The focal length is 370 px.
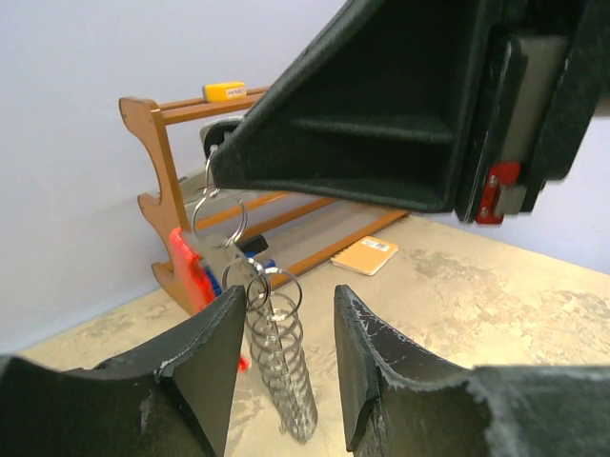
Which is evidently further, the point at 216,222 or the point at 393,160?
the point at 216,222

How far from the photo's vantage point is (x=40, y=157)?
1.638 ft

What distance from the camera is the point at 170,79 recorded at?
58.1cm

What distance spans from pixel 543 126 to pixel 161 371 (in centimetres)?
9.8

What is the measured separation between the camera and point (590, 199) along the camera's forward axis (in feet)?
1.884

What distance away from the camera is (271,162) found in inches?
4.91

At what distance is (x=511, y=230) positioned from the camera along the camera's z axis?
68.5 centimetres

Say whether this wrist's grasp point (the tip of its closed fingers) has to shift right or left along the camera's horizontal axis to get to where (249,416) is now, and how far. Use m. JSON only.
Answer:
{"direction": "left", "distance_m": 0.057}

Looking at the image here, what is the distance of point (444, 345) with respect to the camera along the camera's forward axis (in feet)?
1.524

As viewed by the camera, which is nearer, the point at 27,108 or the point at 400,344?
the point at 400,344

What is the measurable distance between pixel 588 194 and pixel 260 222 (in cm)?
57.0

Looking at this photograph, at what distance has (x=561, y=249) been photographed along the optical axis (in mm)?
629

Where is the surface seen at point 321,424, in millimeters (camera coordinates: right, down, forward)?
(12, 198, 379)

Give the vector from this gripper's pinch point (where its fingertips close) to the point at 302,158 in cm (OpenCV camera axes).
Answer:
(0.6, -4.9, -2.5)

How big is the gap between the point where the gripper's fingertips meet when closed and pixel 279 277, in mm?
458

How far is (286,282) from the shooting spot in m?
0.608

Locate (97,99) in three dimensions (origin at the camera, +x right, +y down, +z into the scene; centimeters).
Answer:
(-30.3, -18.9, 52.5)

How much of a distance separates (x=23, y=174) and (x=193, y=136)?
0.246m

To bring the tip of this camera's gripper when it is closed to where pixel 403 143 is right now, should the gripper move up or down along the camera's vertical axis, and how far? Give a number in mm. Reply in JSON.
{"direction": "up", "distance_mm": 53}

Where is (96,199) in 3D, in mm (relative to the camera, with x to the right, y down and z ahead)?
(-323, -49, 558)

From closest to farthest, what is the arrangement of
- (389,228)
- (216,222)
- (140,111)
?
(140,111), (216,222), (389,228)

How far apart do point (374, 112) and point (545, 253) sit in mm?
675

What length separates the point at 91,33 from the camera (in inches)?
19.59

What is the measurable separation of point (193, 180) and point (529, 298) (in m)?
0.509

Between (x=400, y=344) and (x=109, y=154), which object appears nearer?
(x=400, y=344)

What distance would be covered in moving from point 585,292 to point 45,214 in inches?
30.81

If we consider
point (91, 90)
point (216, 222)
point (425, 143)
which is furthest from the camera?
point (91, 90)
